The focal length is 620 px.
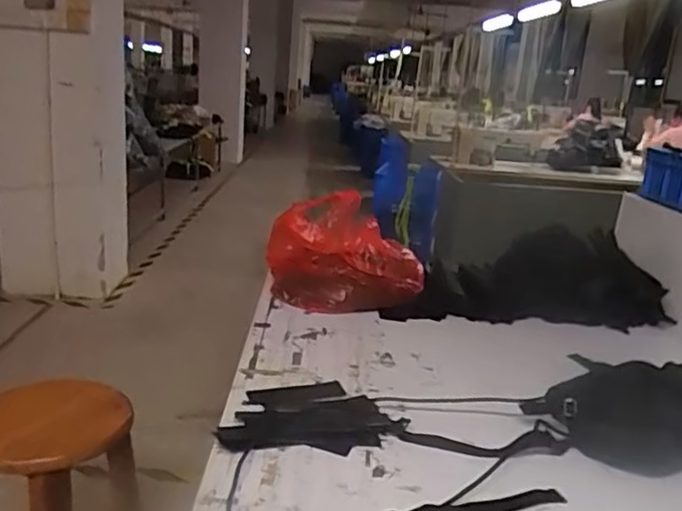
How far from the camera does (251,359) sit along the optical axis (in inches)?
42.57

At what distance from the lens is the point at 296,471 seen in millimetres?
773

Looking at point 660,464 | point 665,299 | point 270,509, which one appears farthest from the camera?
point 665,299

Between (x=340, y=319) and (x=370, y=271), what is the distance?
125 mm

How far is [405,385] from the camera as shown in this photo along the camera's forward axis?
3.334 feet

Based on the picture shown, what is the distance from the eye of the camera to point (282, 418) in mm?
872

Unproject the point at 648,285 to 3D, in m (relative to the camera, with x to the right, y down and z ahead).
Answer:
(0.673, 0.065, 1.366)

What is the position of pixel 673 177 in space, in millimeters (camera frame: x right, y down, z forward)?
(747, -175, 1403)

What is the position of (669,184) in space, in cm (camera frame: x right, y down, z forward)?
(74.2, -16.0, 141.2)

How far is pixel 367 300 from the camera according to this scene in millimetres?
1295

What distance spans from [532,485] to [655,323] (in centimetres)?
73.0

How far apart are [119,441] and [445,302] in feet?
2.328

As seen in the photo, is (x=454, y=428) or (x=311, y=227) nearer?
(x=454, y=428)

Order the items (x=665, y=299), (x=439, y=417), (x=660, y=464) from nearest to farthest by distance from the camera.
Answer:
(x=660, y=464), (x=439, y=417), (x=665, y=299)

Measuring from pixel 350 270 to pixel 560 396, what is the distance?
0.547 meters

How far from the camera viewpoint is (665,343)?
4.431 ft

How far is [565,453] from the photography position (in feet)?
2.736

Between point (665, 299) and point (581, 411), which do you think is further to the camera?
point (665, 299)

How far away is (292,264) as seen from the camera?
1.387 meters

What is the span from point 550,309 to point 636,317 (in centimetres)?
17.6

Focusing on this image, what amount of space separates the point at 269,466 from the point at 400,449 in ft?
0.577

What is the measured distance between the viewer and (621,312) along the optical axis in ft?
4.356

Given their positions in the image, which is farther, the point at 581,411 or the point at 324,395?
the point at 324,395
